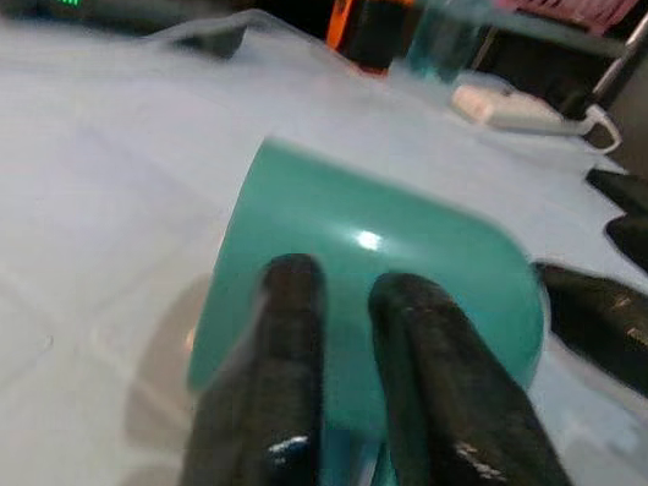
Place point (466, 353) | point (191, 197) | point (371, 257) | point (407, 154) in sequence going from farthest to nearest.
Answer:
point (407, 154) > point (191, 197) > point (371, 257) > point (466, 353)

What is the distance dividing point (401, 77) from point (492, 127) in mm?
145

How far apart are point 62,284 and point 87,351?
0.129 feet

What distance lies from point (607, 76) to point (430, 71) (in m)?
0.423

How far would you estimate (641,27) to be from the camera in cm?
77.9

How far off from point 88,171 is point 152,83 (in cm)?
14.7

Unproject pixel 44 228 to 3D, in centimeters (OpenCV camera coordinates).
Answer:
(-13.2, -0.7, 22.6)

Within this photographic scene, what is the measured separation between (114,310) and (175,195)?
99mm

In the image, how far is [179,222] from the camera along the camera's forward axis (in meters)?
0.257

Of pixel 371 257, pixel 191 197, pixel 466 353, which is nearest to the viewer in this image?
pixel 466 353

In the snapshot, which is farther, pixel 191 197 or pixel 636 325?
pixel 191 197

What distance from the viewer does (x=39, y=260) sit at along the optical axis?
0.208 meters

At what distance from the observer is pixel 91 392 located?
0.164 metres

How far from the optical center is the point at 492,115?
1.681 feet

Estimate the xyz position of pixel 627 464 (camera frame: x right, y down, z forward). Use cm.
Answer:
(12.4, 9.0, 19.8)

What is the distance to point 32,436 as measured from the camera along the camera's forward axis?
0.146 metres

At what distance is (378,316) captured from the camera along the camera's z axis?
0.091 m

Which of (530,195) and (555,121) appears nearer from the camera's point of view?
(530,195)

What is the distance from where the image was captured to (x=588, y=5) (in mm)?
720

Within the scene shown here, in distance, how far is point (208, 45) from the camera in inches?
17.10

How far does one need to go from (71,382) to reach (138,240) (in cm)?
8.7

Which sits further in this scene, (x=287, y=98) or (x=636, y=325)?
(x=287, y=98)

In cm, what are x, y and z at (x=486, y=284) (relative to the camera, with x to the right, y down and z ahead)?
(4.2, 1.1, 12.8)
